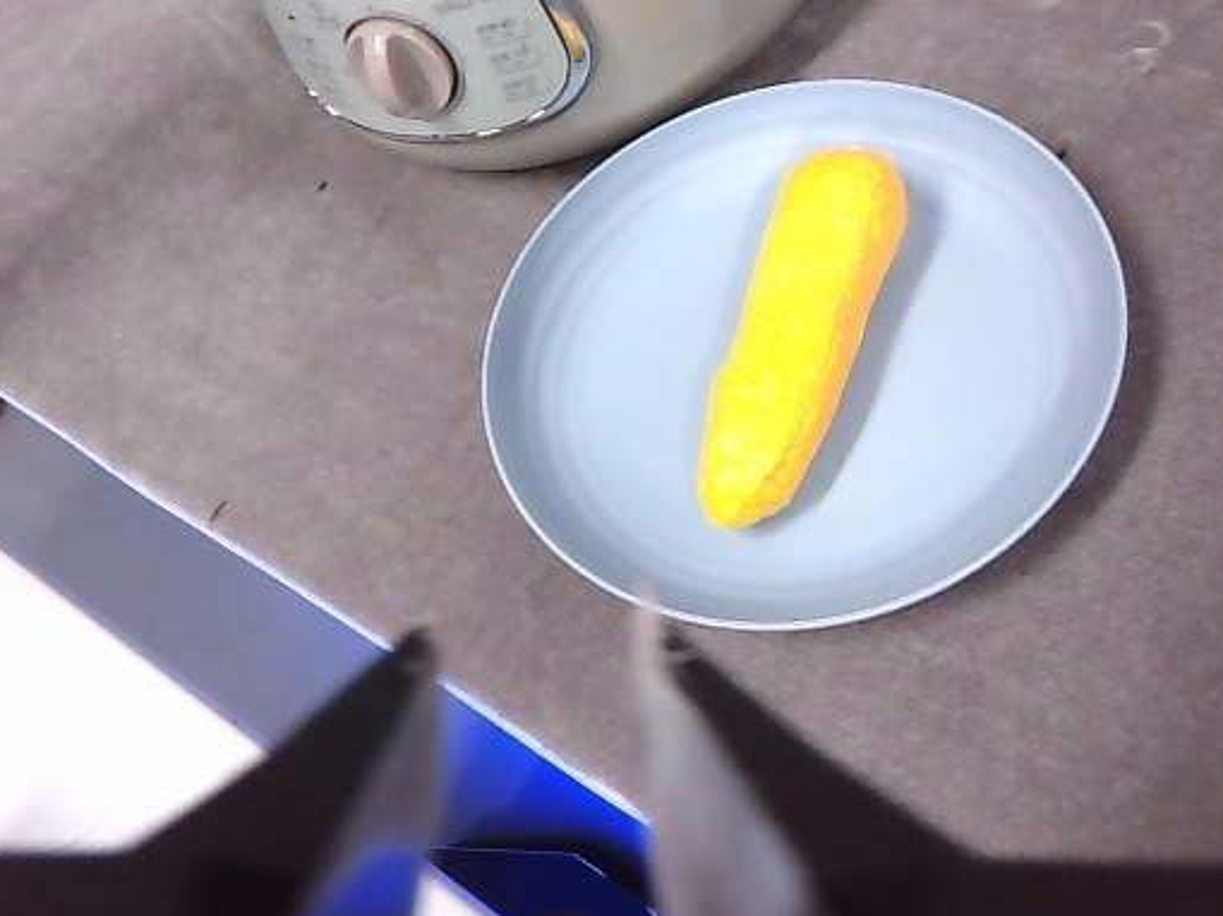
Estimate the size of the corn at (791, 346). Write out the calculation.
Actual span ~ 12.7 cm
Endpoints: (727, 525), (863, 151)
Span in pixels = sqrt((863 - 727)**2 + (525 - 151)**2) = 398 px
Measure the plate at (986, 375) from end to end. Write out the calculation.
Actual span ~ 19.6 cm
Endpoints: (485, 354), (1123, 354)
Span in pixels = 1123 - 485 = 638 px
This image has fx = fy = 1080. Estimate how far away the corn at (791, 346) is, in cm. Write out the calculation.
Depth = focal length * actual span / span in pixels = 1080 * 12.7 / 398 = 34.5 cm
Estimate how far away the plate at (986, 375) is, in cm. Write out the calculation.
Depth = focal length * actual span / span in pixels = 1080 * 19.6 / 638 = 33.2 cm
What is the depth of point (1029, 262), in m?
0.34
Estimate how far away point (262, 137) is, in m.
0.51
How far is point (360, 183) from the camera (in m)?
0.47
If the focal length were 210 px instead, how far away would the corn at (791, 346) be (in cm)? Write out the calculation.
Depth = focal length * actual span / span in pixels = 210 * 12.7 / 398 = 6.7 cm
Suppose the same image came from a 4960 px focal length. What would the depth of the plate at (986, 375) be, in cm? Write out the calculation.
Depth = focal length * actual span / span in pixels = 4960 * 19.6 / 638 = 152.4 cm
